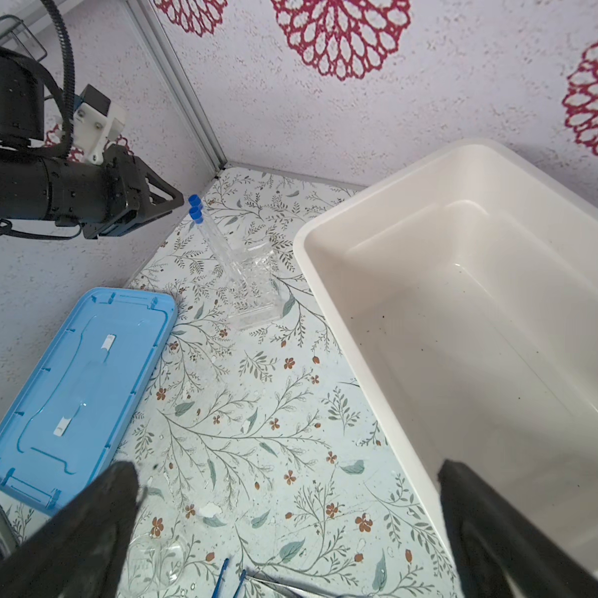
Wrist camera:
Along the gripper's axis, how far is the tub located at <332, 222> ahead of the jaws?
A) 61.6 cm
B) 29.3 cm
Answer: B)
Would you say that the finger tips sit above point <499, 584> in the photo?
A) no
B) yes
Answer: B)
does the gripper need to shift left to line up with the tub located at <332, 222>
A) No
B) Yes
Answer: A)
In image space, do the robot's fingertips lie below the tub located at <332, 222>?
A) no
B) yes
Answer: B)
